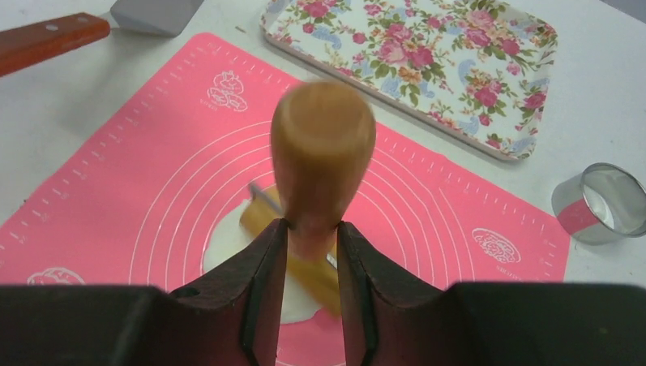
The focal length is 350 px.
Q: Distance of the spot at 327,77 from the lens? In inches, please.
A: 13.6
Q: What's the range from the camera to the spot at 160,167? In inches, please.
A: 11.0
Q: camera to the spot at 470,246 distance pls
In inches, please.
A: 11.8
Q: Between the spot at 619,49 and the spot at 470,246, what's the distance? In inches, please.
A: 14.7
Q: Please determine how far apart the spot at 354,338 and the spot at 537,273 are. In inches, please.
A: 11.1
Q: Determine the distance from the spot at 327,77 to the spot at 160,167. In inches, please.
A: 6.9
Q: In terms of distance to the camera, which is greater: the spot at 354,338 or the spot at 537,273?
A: spot at 537,273
